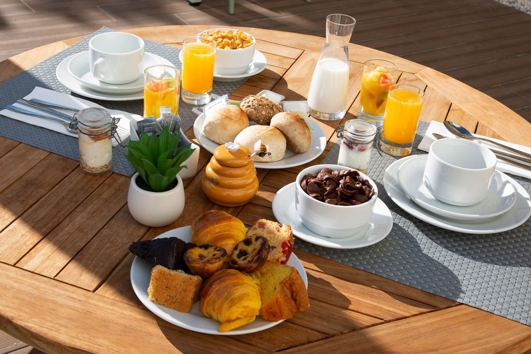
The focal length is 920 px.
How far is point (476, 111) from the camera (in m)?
1.65
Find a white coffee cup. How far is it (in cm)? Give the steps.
Position in the image: (458, 171)
Edges: (424, 169), (493, 173)
Size in pixels = √((493 − 424)² + (173 − 169)²) = 69 px
Real size ≈ 9.9 cm
Depth = focal length × real size ÷ size in pixels = 920 × 9.9 ÷ 69 = 132.0 cm
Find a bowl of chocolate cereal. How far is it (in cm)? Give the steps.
Position in the image: (334, 200)
Edges: (295, 191), (372, 208)
Size in pixels = √((372 − 295)² + (208 − 191)²) = 79 px
Real size ≈ 10.7 cm
Depth = focal length × real size ÷ size in pixels = 920 × 10.7 ÷ 79 = 124.6 cm
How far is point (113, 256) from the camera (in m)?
1.20
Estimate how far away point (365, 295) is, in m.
1.17
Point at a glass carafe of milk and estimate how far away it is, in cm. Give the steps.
Position in the image: (332, 71)
Edges: (324, 119), (341, 15)
Size in pixels = √((341 − 324)² + (119 − 15)²) = 105 px
Real size ≈ 17.8 cm
Depth = focal length × real size ÷ size in pixels = 920 × 17.8 ÷ 105 = 156.0 cm
